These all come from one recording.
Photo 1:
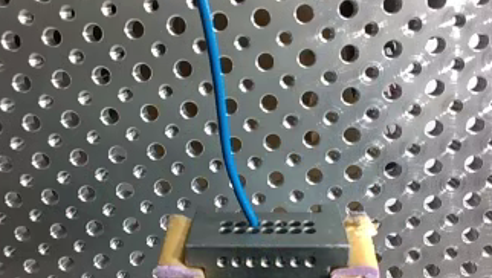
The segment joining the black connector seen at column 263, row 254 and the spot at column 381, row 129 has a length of five inches.
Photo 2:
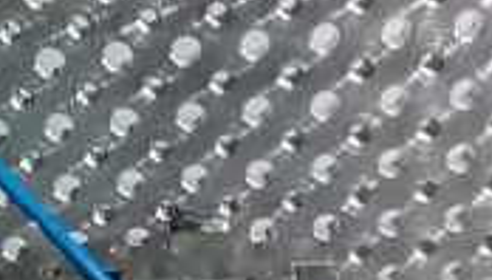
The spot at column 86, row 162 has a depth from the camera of twelve inches.
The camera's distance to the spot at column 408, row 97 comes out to twelve inches.
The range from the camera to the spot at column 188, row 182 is twelve inches.
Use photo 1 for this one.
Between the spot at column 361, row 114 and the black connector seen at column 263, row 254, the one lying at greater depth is the spot at column 361, row 114.
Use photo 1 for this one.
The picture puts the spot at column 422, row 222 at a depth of nine inches.
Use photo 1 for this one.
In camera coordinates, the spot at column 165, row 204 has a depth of nine inches.
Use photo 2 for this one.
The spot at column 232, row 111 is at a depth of twelve inches.
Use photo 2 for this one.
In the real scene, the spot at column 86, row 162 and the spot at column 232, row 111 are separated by two inches, point to point.
